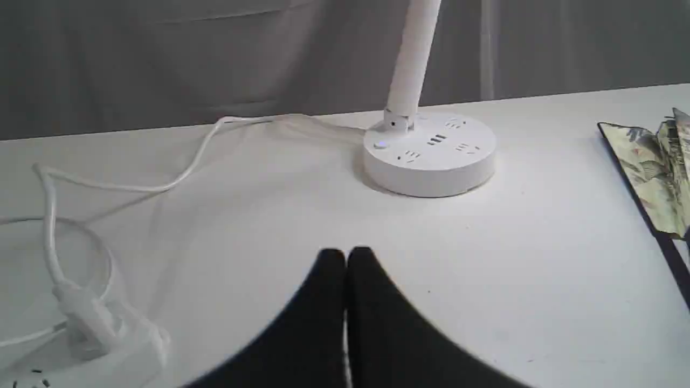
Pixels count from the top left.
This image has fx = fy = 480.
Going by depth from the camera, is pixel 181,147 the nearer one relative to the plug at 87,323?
No.
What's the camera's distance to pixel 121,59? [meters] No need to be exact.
1.29 m.
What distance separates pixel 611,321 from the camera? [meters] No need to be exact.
Somewhere near 0.34 m.
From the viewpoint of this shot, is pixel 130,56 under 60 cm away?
No.
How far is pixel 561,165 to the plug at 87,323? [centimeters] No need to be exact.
It comes to 46 cm.
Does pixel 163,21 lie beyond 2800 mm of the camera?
No.
